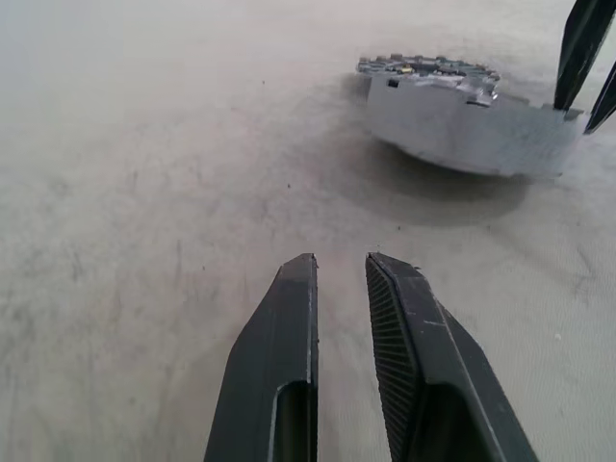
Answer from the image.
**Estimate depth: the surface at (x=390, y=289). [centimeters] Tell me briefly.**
The range from the camera to the surface at (x=390, y=289) is 7.5 centimeters.

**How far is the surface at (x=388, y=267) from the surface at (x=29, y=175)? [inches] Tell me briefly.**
Straight-line distance, the surface at (x=388, y=267) to the surface at (x=29, y=175): 6.7 inches.

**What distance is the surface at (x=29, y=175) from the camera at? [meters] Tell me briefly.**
In camera coordinates, the surface at (x=29, y=175) has a depth of 0.168 meters.

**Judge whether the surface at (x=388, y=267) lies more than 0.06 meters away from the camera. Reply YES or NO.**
YES

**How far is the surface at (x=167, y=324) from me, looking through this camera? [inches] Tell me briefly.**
Seen from the camera, the surface at (x=167, y=324) lies at a depth of 4.5 inches.

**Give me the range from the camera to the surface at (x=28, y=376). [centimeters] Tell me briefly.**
The distance between the lens and the surface at (x=28, y=376) is 10.2 centimeters.

